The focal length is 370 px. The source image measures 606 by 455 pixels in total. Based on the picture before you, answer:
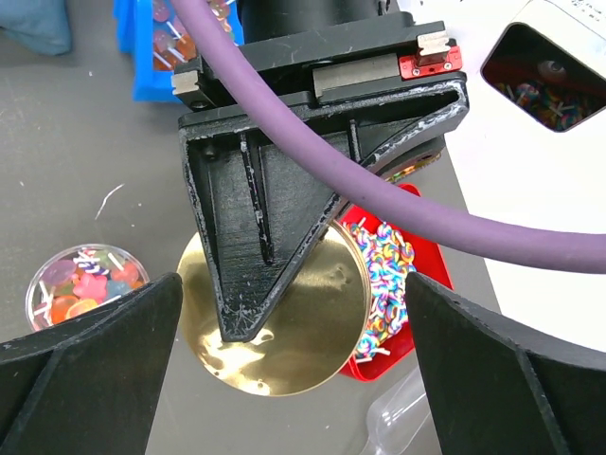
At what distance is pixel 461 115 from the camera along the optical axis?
12.0 cm

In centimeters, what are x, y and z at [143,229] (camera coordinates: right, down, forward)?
(-15.2, -0.1, 35.3)

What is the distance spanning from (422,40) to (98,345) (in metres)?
0.126

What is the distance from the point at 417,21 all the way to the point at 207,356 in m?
0.612

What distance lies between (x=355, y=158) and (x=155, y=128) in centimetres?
30.3

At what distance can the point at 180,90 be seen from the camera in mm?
119

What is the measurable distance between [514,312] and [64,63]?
694 millimetres

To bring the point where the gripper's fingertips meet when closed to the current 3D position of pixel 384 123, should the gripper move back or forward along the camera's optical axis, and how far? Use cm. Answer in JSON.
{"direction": "back", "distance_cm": 1.8}

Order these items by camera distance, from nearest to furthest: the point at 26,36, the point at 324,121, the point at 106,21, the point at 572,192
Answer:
1. the point at 324,121
2. the point at 26,36
3. the point at 106,21
4. the point at 572,192

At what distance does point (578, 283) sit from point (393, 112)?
543mm

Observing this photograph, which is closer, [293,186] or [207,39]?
[207,39]

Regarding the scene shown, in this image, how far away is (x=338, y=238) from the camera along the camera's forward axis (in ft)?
0.478

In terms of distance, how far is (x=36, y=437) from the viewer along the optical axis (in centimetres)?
6.8

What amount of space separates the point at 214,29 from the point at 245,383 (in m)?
0.133

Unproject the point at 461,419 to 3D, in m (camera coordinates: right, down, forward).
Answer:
(0.042, 0.050, 0.097)

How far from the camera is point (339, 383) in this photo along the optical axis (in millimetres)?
443

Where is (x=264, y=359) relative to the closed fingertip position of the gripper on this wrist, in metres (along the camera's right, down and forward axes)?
(-0.012, 0.033, 0.004)

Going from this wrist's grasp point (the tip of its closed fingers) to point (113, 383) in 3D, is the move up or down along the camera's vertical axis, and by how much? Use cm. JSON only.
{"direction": "down", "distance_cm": 1.9}

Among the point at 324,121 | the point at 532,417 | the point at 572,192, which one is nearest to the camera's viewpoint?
the point at 532,417

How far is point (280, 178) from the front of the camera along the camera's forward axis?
0.140 metres

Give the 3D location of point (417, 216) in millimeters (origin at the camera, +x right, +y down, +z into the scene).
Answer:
(21, -3, 68)

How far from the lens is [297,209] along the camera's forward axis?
0.140 meters

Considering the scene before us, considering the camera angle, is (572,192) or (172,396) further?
(572,192)

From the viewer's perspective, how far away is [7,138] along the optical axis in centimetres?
30.7

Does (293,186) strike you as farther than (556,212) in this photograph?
No

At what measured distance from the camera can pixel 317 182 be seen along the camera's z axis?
138mm

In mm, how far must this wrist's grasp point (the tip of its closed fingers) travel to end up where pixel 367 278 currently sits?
30
